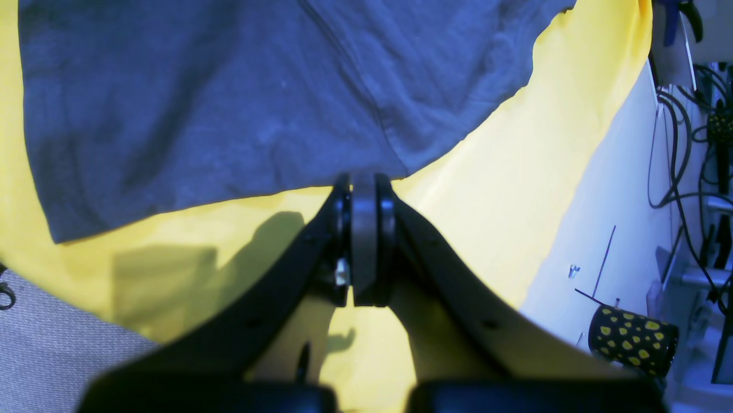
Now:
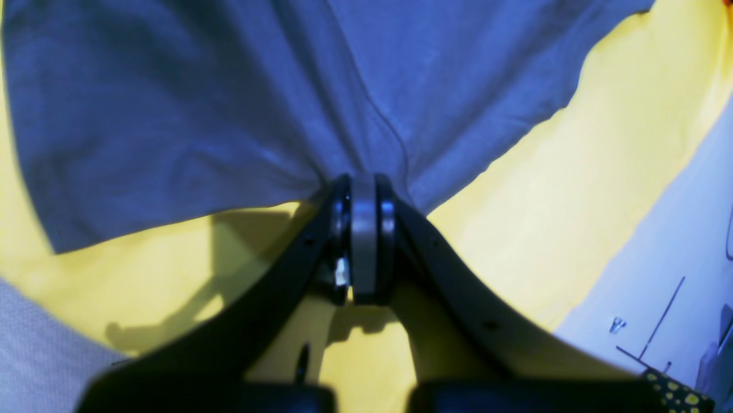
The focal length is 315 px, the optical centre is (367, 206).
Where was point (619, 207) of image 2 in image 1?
[564, 174]
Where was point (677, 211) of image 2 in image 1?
[603, 174]
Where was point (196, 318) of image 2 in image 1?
hidden
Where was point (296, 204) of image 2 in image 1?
hidden
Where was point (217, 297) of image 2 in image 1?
hidden
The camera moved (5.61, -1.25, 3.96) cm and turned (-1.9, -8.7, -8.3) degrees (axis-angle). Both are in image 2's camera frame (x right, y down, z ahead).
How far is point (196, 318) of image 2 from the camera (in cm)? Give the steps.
In image 1: hidden, so can't triangulate
Estimated depth ≈ 16.9 cm
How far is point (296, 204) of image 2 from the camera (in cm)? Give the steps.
In image 1: hidden, so can't triangulate
Estimated depth ≈ 16.3 cm
